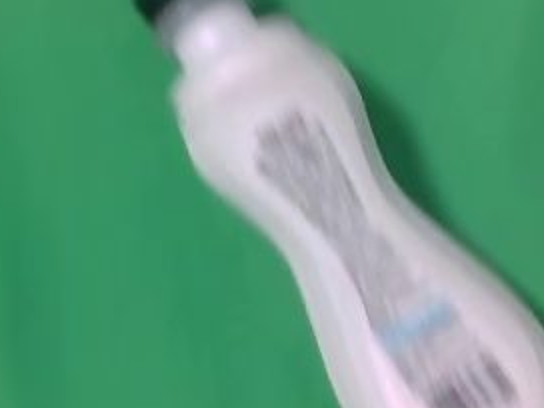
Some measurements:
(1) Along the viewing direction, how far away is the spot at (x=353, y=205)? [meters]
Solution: 0.290 m
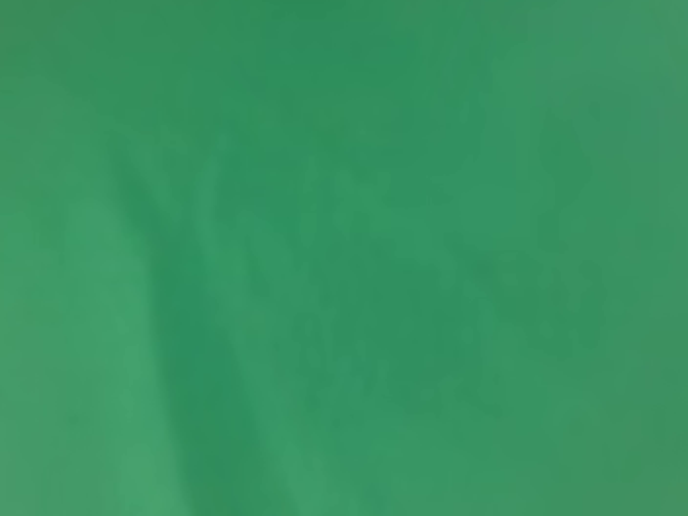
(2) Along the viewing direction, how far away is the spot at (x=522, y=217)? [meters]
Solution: 0.455 m
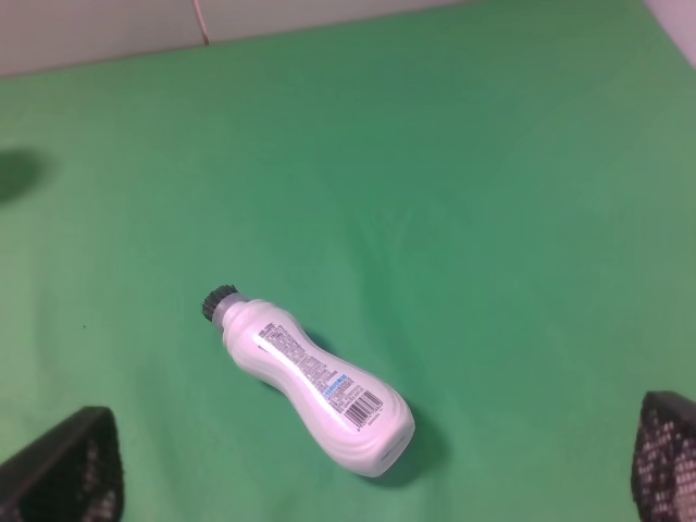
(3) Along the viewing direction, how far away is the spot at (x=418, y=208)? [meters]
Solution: 0.489 m
